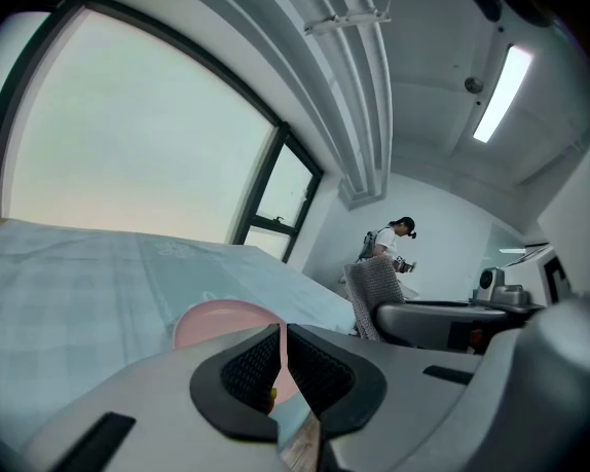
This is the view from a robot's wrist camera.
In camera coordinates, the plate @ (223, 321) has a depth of 11 in.
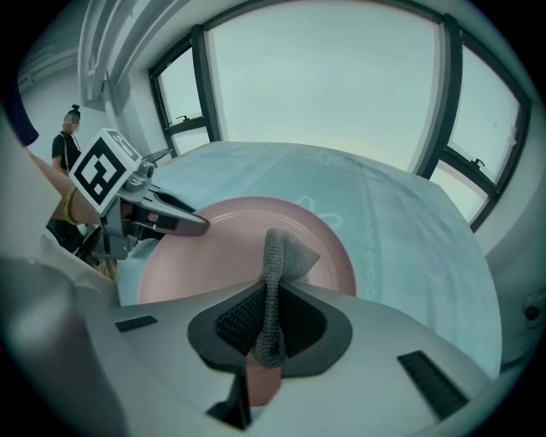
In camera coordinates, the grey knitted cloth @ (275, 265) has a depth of 4 in.
